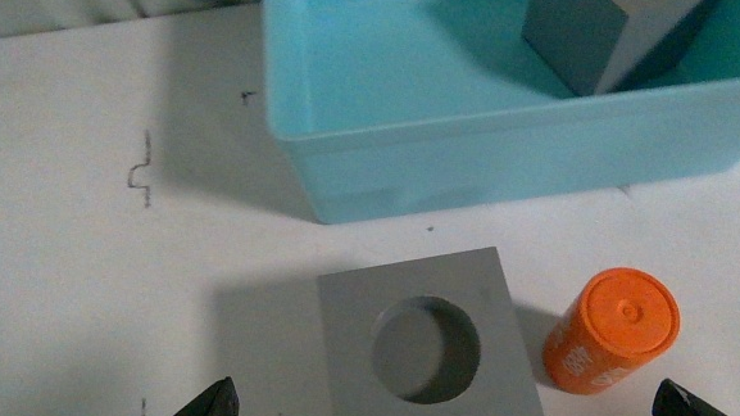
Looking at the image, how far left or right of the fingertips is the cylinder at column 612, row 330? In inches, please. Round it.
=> Right by 4 inches
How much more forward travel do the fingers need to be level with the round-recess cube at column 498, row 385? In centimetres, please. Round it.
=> Around 9 centimetres
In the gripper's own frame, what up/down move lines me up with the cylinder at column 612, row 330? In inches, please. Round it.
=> Down by 3 inches
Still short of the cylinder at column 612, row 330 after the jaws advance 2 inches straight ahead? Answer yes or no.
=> Yes
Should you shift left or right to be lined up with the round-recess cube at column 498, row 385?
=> Right
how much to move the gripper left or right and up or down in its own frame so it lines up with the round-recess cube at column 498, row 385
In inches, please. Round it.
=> Right by 2 inches / down by 3 inches
